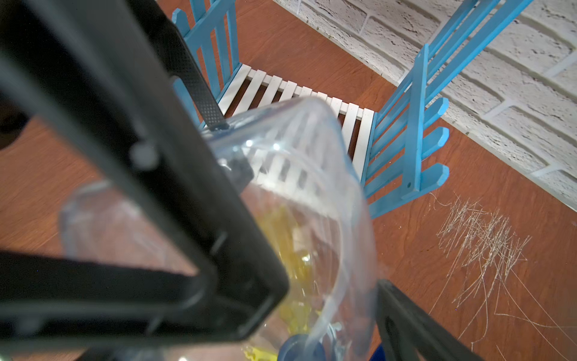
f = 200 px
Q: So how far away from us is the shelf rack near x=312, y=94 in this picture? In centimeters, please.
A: Estimated at 40.7 cm.
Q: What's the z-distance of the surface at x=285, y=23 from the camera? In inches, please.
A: Maybe 19.9 in.
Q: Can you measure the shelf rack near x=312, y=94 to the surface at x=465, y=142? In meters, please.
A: I get 0.323 m.
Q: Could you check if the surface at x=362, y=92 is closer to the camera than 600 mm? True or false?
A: true
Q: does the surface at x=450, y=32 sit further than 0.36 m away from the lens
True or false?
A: false
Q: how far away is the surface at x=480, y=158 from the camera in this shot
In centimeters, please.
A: That's 39.6 cm.
